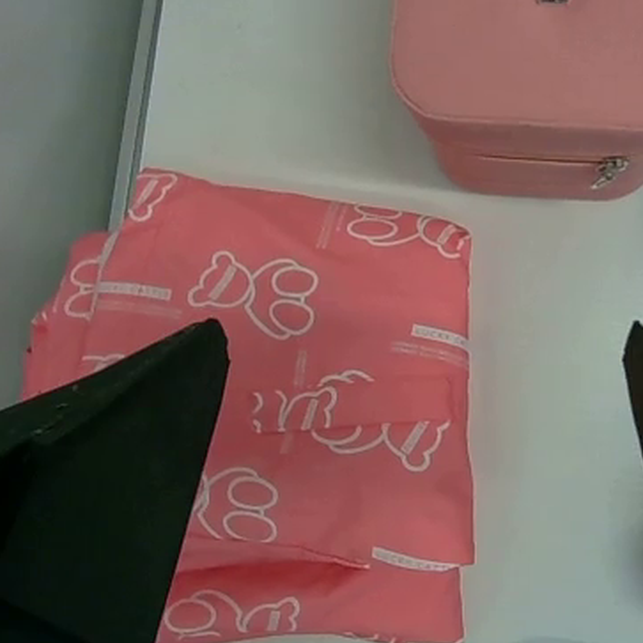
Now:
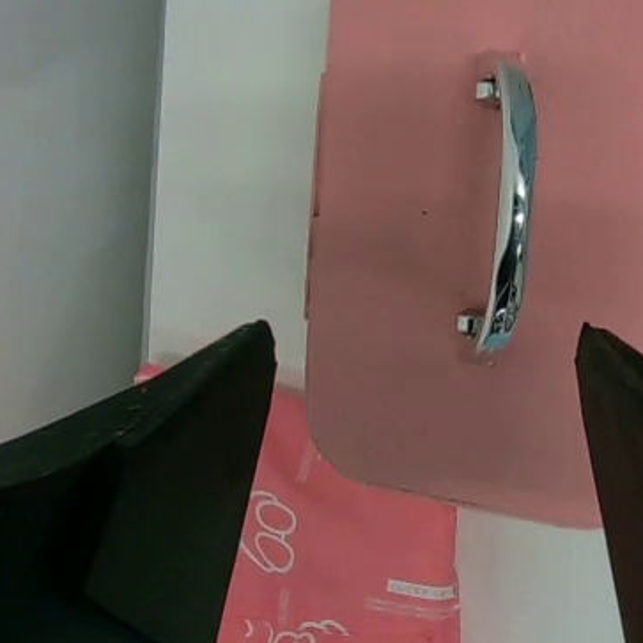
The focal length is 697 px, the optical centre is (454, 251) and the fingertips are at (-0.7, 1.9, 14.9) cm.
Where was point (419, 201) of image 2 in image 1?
out of view
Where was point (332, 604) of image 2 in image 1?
[354, 355]
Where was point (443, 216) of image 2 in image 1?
out of view
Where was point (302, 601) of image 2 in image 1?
[320, 360]
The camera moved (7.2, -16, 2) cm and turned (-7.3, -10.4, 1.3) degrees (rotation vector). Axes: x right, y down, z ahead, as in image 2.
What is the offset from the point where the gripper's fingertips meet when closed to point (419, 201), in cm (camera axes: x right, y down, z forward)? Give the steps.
Match in image 1: out of view, so can't triangulate
Depth by eye ≈ 21.6 cm
Right of the camera = (x - centre x) * depth / focal length = (419 - 454) * 21.6 / 697 = -1.1 cm
Down from the camera = (y - centre y) * depth / focal length = (201 - 251) * 21.6 / 697 = -1.5 cm
From the fingertips = (right, down, depth) - fingertips = (-1.1, -1.5, 21.6) - (-0.7, 1.9, 14.9) = (-0.4, -3.4, 6.7) cm
Between the fingers? no
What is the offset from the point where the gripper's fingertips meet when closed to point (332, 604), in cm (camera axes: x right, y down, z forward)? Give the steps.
Match in image 1: (354, 355)
Lens distortion: small
With the camera's turn undone = (354, 355) rotated by (7.3, 10.4, -1.3) degrees = (483, 265)
Shift in y = 265 - 604 = -339 px
Pixels from centre = 265 - 251 = 14 px
Depth = (focal length * move down - pixels from centre * move ahead) / shift = (697 * (-16) - 14 * 2) / (-339) = (-11152 - 28) / (-339) = -11180 / (-339) = 33.0 cm
Right of the camera ≈ -5.9 cm
Down from the camera ≈ 16.9 cm
From the fingertips = (right, down, depth) - fingertips = (-5.9, 16.9, 33.0) - (-0.7, 1.9, 14.9) = (-5.2, 15.0, 18.1) cm
Between the fingers? no
